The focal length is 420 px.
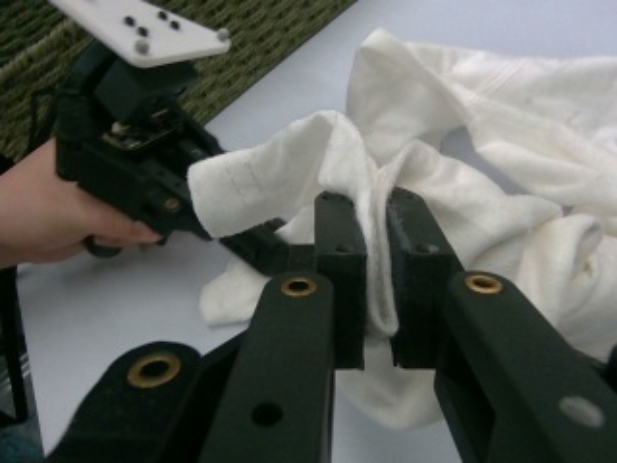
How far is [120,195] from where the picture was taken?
0.701 ft

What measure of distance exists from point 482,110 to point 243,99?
0.235 m

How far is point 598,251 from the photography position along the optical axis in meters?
0.148

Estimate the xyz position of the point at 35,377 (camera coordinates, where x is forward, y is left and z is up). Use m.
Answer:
(0.291, 0.182, -0.097)

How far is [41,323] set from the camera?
0.320 m

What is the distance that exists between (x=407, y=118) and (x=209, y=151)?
0.378 feet

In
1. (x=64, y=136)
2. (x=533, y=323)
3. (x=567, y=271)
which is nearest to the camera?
(x=533, y=323)

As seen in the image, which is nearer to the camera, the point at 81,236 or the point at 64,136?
the point at 64,136

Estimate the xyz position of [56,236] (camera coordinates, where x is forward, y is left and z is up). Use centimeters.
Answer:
(24.8, 14.4, -0.3)

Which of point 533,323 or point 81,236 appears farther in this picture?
point 81,236

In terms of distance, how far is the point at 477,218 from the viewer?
12.9 centimetres

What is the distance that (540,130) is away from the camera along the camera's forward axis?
0.197 m

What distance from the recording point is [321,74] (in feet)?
1.160

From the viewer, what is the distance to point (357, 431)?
183mm

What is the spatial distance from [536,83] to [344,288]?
0.182 m

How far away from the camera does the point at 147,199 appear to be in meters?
0.211

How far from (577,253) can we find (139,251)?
0.282 m

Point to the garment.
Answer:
(544, 193)
